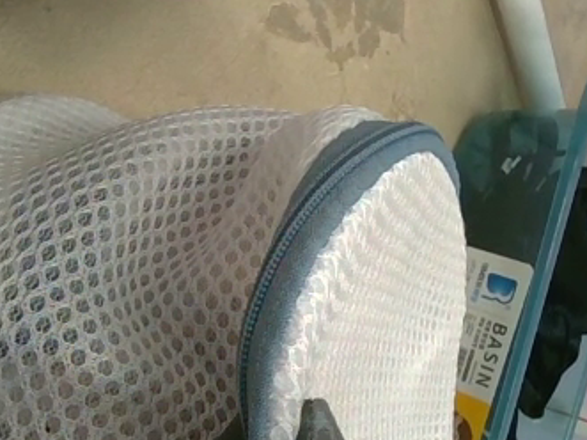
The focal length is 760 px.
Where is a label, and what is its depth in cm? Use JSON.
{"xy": [500, 277], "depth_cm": 44.3}
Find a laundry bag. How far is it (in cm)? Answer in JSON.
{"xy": [82, 288], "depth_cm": 13.8}
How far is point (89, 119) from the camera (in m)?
0.203
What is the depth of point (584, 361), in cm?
63.9
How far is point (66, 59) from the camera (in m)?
0.218
